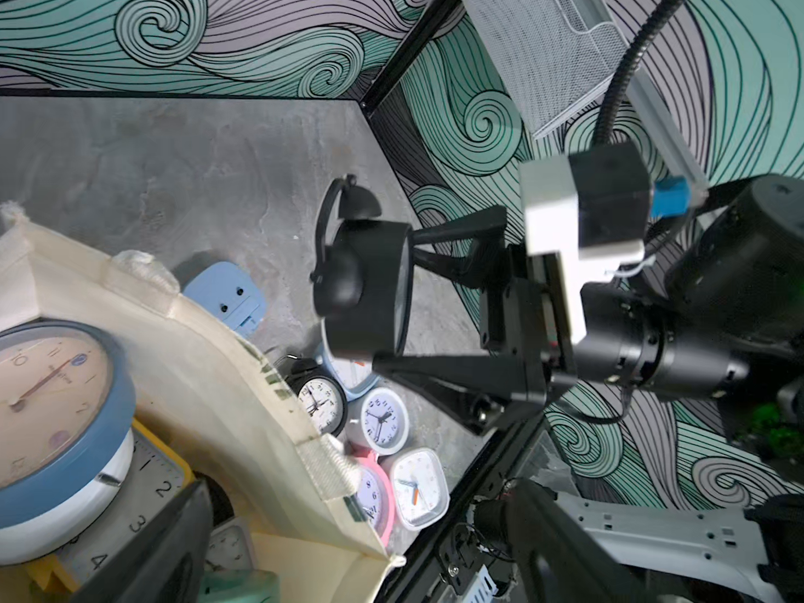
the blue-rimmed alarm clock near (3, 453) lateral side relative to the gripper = left
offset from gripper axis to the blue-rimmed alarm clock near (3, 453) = 21.1 cm to the left, 9.5 cm down
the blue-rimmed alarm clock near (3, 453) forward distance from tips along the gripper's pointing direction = 8.8 cm
